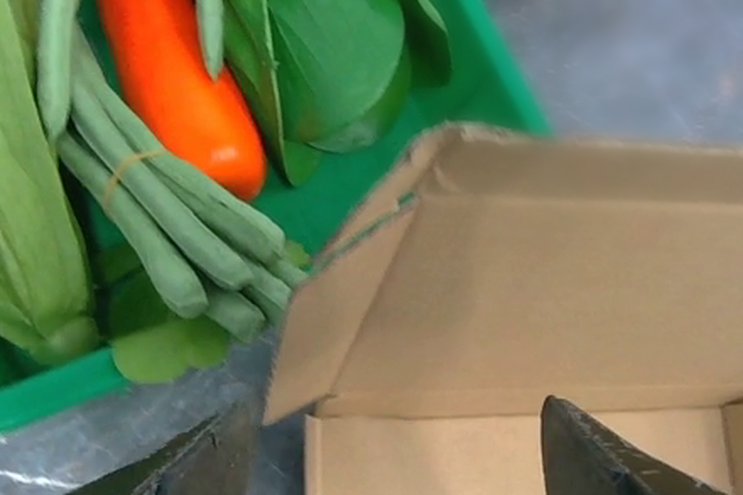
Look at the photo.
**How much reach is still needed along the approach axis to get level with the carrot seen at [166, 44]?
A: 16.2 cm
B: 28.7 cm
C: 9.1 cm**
A

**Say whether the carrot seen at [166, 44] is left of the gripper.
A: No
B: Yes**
B

